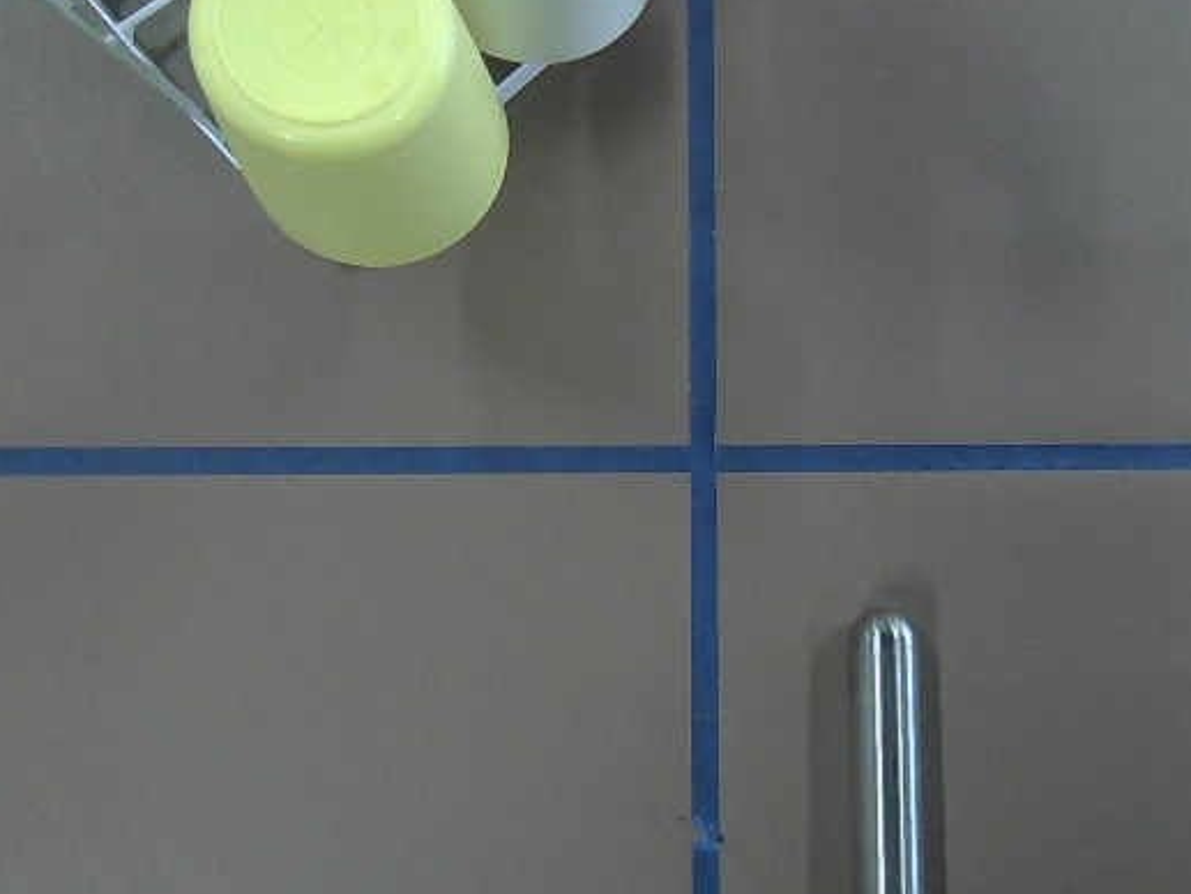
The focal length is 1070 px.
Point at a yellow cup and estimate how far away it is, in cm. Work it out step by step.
Position in the image: (339, 67)
Edges: (231, 144), (464, 27)
Size in the image = √((464 - 231)² + (144 - 27)²) = 261 px
Real size ≈ 5.9 cm
Depth = focal length · real size / size in the image = 1070 · 5.9 / 261 = 24.2 cm
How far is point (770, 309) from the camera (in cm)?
39.5
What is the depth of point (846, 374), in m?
0.40
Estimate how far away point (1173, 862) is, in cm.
39.4
